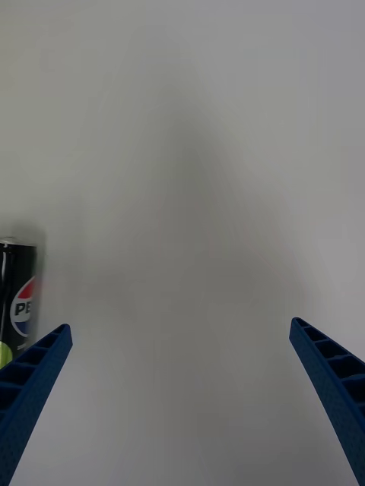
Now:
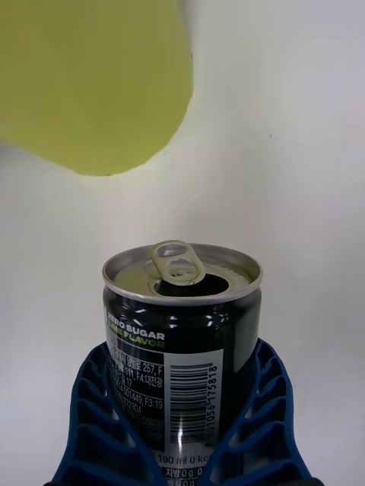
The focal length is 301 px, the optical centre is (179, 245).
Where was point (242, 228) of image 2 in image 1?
[13, 128]
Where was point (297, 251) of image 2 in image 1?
[56, 133]
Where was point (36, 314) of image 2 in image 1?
out of view
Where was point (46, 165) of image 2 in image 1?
out of view
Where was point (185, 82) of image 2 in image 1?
out of view
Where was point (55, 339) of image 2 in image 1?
out of view
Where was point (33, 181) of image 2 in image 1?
out of view
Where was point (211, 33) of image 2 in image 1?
out of view
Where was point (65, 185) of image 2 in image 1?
out of view
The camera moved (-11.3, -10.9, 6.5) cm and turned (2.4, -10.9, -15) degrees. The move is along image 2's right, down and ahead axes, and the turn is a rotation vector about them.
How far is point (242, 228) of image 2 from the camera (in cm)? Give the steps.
In image 1: (13, 128)
Lens distortion: small
Without the rotation = (13, 128) rotated by (-2.4, 10.9, 15) degrees = (113, 121)
Parallax in x = 113 - 242 = -129 px
Pixels from centre = 113 - 179 = -66 px
Depth = (focal length * move right - pixels from centre * move ahead) / parallax = (301 * (-11.3) - (-66) * 6.5) / (-129) = (-3401.3 - (-429)) / (-129) = -2972.3 / (-129) = 23.0 cm
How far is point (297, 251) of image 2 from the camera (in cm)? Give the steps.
In image 1: (56, 133)
Lens distortion: small
Without the rotation = (56, 133) rotated by (-2.4, 10.9, 15) degrees = (148, 133)
Parallax in x = 148 - 297 = -149 px
Pixels from centre = 148 - 179 = -31 px
Depth = (focal length * move right - pixels from centre * move ahead) / parallax = (301 * (-11.3) - (-31) * 6.5) / (-149) = (-3401.3 - (-201.5)) / (-149) = -3199.8 / (-149) = 21.5 cm
